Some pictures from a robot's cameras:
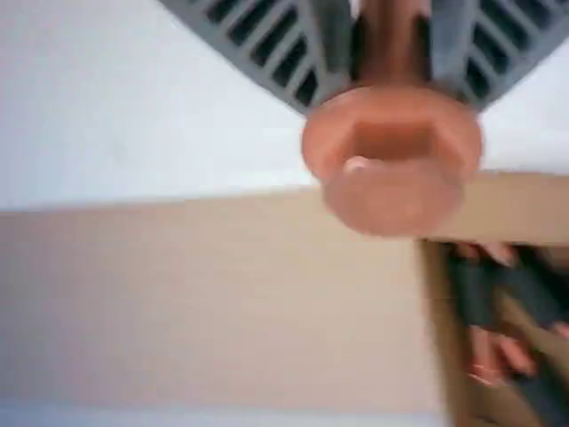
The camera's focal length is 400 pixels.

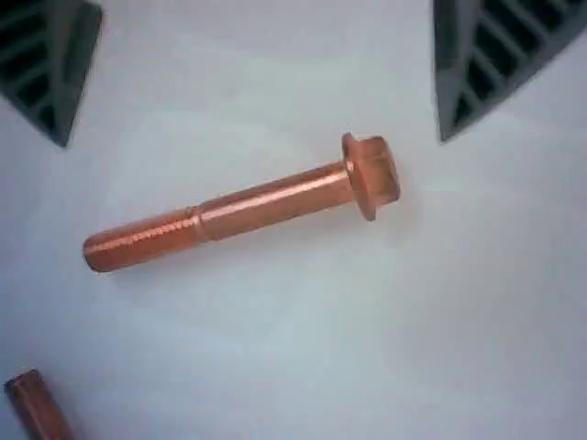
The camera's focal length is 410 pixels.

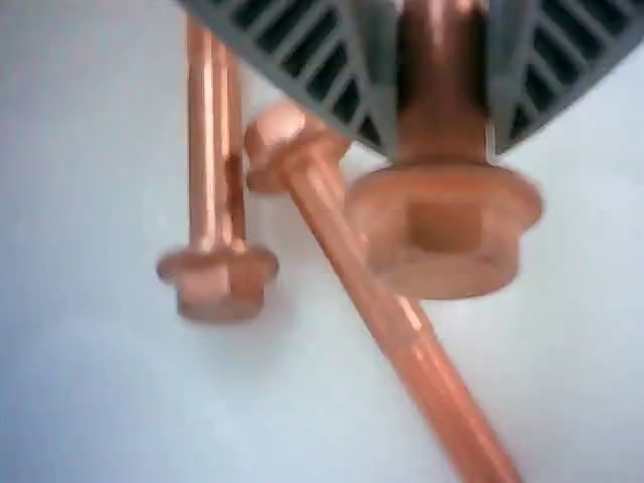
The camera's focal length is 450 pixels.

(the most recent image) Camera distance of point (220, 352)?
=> From the look of it, point (220, 352) is 8.0 in from the camera.
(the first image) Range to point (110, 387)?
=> Seen from the camera, point (110, 387) lies at a depth of 9.3 in.
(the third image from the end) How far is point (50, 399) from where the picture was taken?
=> The camera is separated from point (50, 399) by 8.8 in.
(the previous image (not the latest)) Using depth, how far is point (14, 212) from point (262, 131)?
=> Measured point to point, point (14, 212) and point (262, 131) are 5.2 in apart.
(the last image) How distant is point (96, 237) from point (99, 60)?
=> Going straight from point (99, 60) to point (96, 237) covers 2.6 in.
